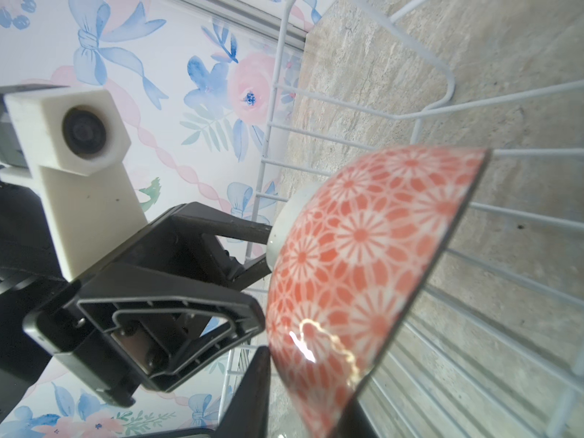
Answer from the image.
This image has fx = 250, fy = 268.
Prompt: Quick one: depth of the point at (326, 151)?
A) 53.5 cm B) 22.5 cm C) 34.7 cm D) 82.7 cm
Response: C) 34.7 cm

Prompt: I want to know how far the point at (498, 333) is from the camera.
A) 12.5 cm B) 6.3 cm C) 24.8 cm
Response: A) 12.5 cm

Prompt: Given 47 cm, is the point at (351, 67) nearer the camera than that?
A) No B) Yes
Response: B) Yes

Prompt: Find the depth of the point at (467, 389).
A) 14.0 cm B) 26.0 cm
Response: A) 14.0 cm

Prompt: Distance, the point at (467, 389) to the point at (88, 185)?
A) 23.1 cm B) 35.0 cm
Response: A) 23.1 cm

Prompt: What distance separates the point at (560, 125) from the camera?
A) 11.6 cm B) 22.1 cm C) 42.2 cm D) 6.1 cm
Response: A) 11.6 cm

Prompt: Estimate the camera's range to the point at (88, 185).
A) 12.5 cm B) 7.4 cm
Response: A) 12.5 cm

Prompt: Find the depth of the point at (123, 314).
A) 17.3 cm B) 10.6 cm
Response: B) 10.6 cm

